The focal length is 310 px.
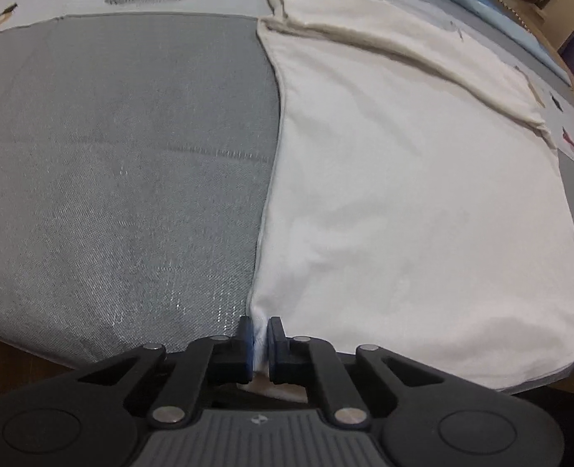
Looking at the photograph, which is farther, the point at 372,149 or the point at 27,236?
the point at 372,149

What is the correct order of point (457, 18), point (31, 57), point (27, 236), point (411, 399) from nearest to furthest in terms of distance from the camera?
point (411, 399)
point (27, 236)
point (31, 57)
point (457, 18)

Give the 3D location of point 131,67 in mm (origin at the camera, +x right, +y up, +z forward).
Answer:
(-141, 157, 233)

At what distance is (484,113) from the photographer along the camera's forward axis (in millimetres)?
342

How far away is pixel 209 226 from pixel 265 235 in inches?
1.44

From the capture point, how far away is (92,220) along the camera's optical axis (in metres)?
0.18

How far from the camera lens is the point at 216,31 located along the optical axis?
0.28 meters

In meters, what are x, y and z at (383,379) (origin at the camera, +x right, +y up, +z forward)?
(0.027, -0.039, 0.074)

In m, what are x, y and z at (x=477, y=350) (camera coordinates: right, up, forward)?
(0.160, -0.093, 0.207)

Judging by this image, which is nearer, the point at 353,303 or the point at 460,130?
the point at 353,303

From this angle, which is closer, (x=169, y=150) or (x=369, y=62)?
(x=169, y=150)

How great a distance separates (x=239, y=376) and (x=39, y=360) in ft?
0.51

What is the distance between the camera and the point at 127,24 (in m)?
0.26

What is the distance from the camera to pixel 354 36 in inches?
12.14

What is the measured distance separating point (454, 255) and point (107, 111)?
313mm

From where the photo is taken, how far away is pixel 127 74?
229 mm

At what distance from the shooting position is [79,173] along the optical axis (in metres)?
0.19

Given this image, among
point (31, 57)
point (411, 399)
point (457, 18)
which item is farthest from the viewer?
point (457, 18)

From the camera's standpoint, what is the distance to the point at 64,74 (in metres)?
0.22

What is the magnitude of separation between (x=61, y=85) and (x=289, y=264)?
0.874 ft

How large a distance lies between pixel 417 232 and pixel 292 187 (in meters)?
0.11

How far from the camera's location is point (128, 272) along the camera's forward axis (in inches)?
6.75

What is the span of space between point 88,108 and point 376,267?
264mm
